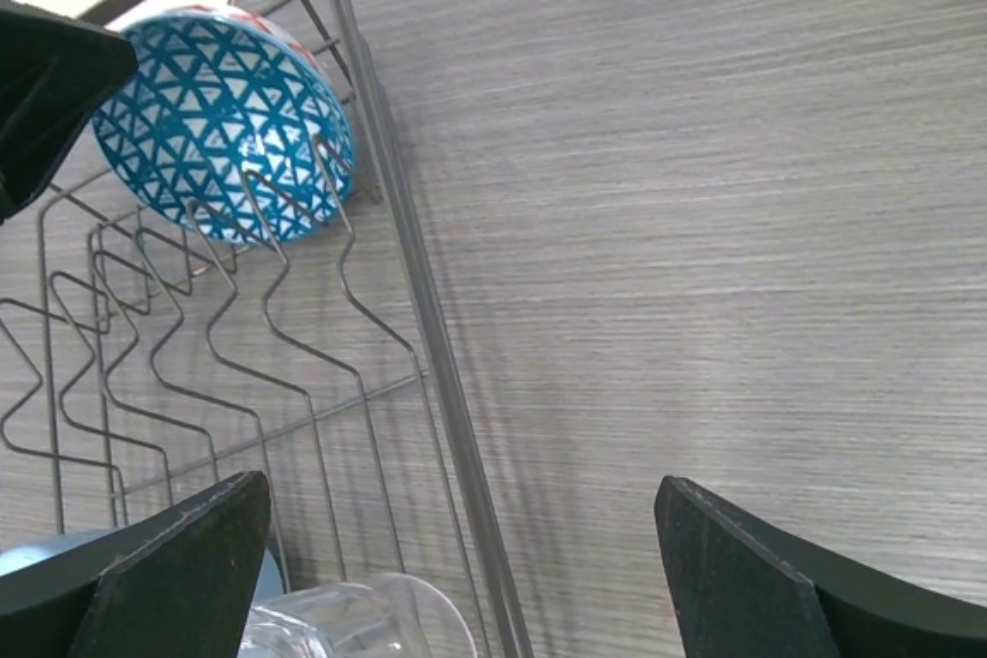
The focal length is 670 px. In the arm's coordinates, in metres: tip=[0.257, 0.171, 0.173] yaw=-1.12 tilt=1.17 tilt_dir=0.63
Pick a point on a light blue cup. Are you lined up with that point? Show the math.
Light blue cup: at (225, 102)
Spot straight below the gripper: (601, 540)
Gap right in the picture ≈ -0.151 m
Gap up in the picture ≈ 0.200 m
Picture right, in the arm's axes = (cos(yaw), sin(yaw)) = (cos(-1.12), sin(-1.12)) = (0.436, -0.900)
Picture up, in the arm's axes = (-sin(yaw), cos(yaw)) = (0.900, 0.436)
Move = gap right × picture right + gap up × picture up = -0.151 × (0.436, -0.900) + 0.200 × (0.900, 0.436) = (0.114, 0.223) m
New position = tip + move = (0.257, 0.171) + (0.114, 0.223) = (0.371, 0.394) m
Distance to move = √(0.114² + 0.223²) = 0.250 m
Lined up (within 0.02 m)? 0.250 ≥ 0.02, so no
